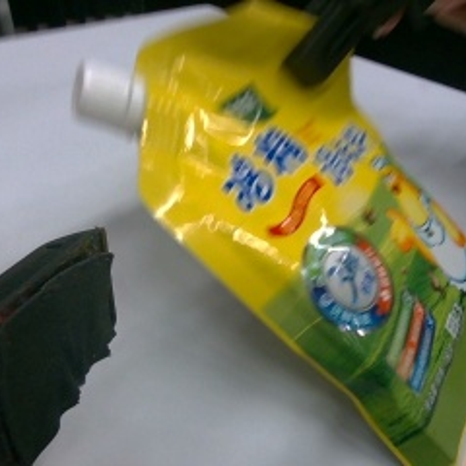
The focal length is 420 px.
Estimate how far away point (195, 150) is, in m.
0.165
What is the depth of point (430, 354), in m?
0.172
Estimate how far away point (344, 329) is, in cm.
15.3
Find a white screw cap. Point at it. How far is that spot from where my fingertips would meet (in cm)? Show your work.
Where the fingertips would meet: pixel (309, 261), depth ≈ 11.4 cm
White screw cap: pixel (103, 94), depth ≈ 16.4 cm
Forward = object depth − fingertip depth = 16.4 − 11.4 = 5.0 cm
Right of the fingertips ≈ -7.6 cm
Down from the fingertips ≈ -6.2 cm
Distance = √(forward² + right² + down²) = √(5.0² + (-7.6)² + (-6.2)²) = 11.0 cm
